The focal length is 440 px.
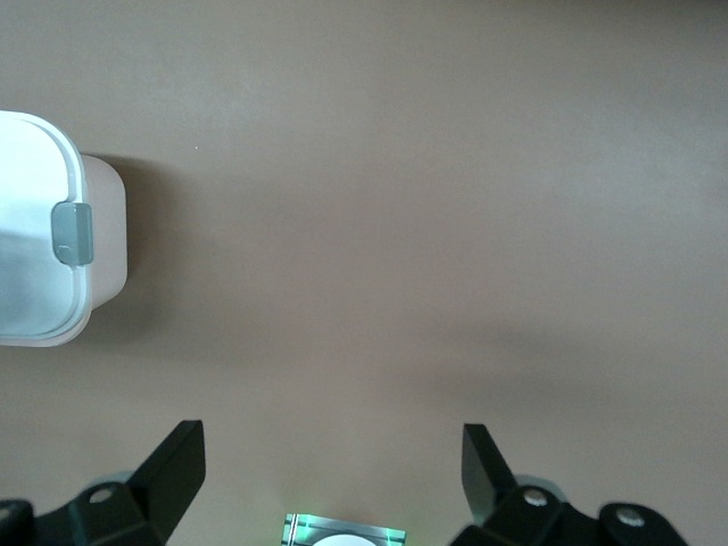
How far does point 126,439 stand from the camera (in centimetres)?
67.1

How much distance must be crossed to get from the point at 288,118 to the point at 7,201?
0.320 metres

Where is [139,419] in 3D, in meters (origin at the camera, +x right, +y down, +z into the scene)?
(-0.346, 0.220, 0.664)

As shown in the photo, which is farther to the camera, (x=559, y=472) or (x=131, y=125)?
(x=559, y=472)

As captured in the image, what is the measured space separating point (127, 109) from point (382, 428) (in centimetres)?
56.9

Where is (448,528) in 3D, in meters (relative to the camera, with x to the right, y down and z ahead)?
(0.132, 0.409, 0.704)

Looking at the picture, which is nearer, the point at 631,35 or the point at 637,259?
the point at 631,35

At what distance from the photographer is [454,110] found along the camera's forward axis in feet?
1.875

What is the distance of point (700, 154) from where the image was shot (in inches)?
22.94

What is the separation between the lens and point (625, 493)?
0.690m

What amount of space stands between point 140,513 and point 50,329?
1.512 feet

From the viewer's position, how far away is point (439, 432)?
668mm

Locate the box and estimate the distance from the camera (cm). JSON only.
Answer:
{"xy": [46, 228], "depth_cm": 44.6}

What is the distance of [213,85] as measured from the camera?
1.854ft

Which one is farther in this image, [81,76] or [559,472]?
[559,472]

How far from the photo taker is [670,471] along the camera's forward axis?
0.682 m

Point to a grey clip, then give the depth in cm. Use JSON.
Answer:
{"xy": [72, 233], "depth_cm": 44.8}

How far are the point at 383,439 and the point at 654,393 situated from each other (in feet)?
1.356

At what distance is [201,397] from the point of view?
2.154 feet
